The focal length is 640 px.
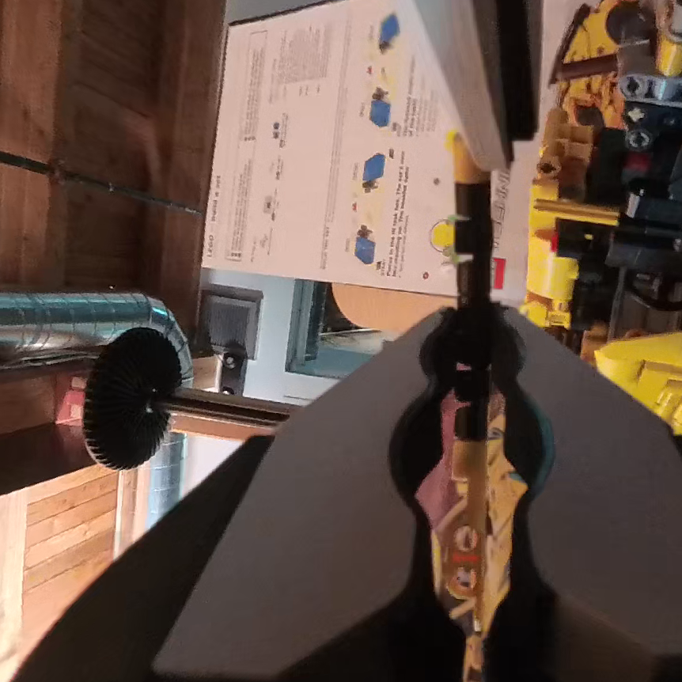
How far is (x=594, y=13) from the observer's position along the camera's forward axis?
46.9 centimetres

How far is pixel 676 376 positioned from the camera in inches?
6.71

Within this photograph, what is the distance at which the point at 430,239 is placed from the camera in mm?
595

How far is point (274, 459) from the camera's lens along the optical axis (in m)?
0.094

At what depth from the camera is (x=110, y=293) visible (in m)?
3.138

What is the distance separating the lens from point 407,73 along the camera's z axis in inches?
24.25

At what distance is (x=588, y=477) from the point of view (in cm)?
8.1

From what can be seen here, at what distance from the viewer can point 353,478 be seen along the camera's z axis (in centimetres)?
8.8

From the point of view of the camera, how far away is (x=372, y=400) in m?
0.103
